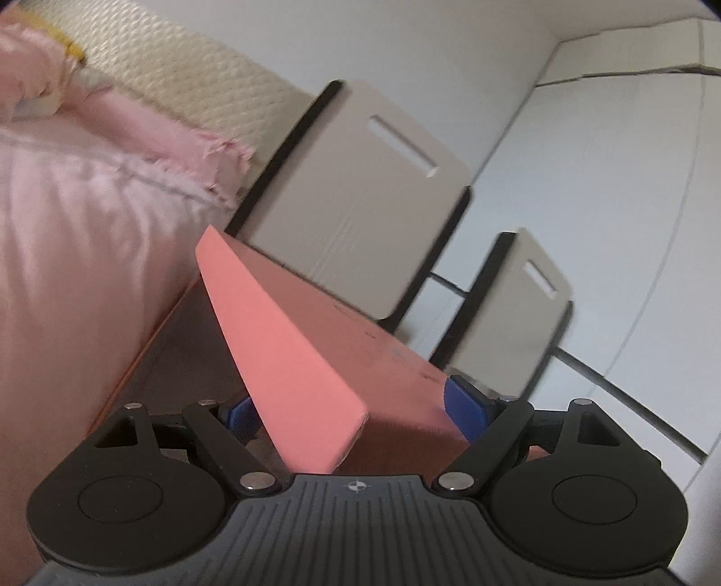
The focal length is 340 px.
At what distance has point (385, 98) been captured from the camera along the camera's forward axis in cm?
50.3

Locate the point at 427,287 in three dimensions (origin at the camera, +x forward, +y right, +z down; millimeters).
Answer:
(1442, 297, -68)

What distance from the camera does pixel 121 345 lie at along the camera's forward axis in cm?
16.3

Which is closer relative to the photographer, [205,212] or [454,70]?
[205,212]

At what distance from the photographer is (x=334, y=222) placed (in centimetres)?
52.3

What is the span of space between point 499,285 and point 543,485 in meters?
0.651

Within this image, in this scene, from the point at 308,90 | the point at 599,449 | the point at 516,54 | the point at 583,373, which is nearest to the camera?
the point at 599,449

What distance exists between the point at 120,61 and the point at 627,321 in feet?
6.097

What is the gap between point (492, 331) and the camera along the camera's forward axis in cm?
67.1

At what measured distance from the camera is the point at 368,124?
50.7 centimetres

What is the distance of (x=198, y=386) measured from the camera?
396mm

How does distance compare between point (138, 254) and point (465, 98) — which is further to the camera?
point (465, 98)

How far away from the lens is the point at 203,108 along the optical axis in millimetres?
973

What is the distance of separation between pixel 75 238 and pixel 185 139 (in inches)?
30.76

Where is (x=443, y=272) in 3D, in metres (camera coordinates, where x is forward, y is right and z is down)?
(1.384, 0.354, -0.130)

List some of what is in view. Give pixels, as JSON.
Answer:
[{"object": "flat pink box lid", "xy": [288, 355]}]

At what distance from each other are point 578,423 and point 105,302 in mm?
230

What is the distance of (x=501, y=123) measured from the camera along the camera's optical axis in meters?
1.453
